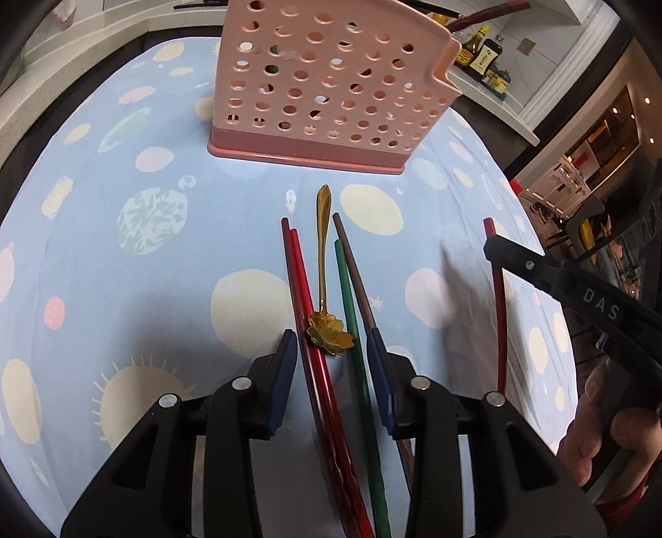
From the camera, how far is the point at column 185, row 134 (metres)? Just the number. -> 0.165
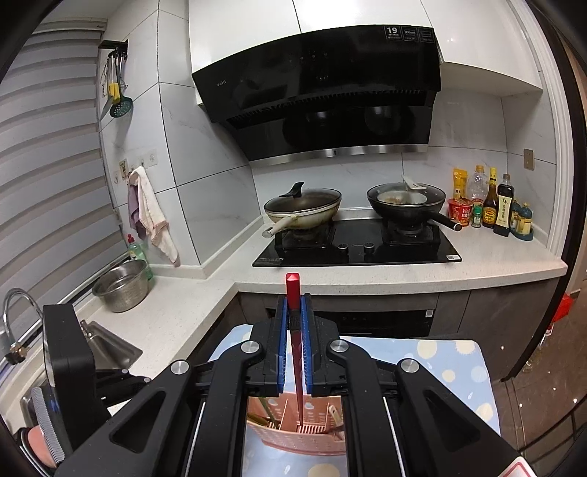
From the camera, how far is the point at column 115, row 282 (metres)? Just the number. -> 0.737
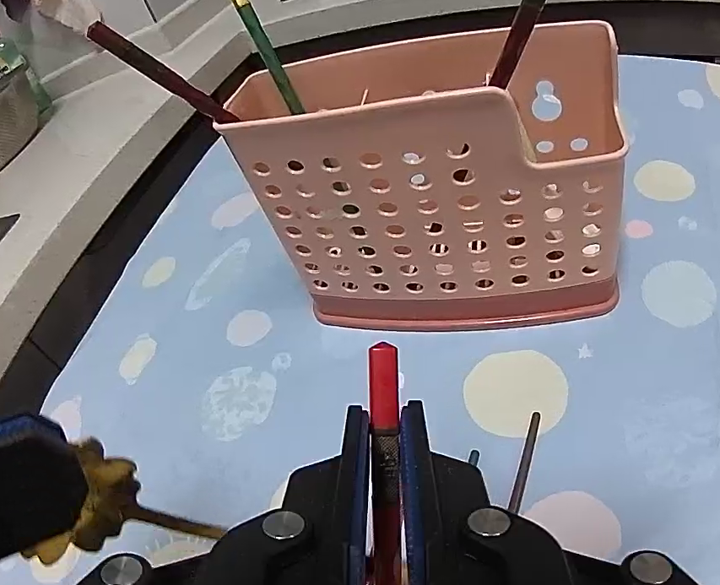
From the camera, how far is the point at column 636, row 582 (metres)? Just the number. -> 0.060
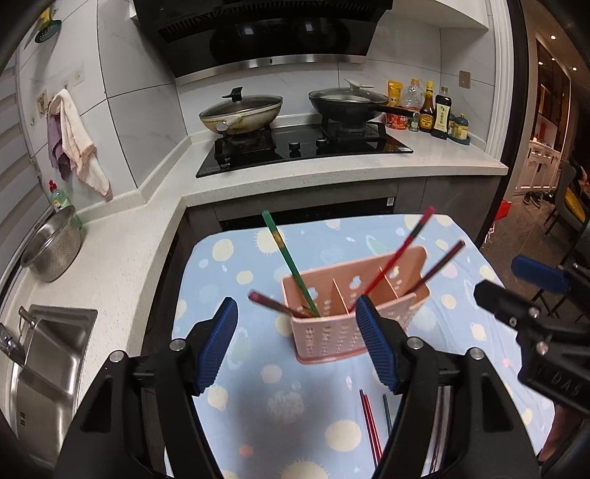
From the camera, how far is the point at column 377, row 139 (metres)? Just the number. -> 0.781
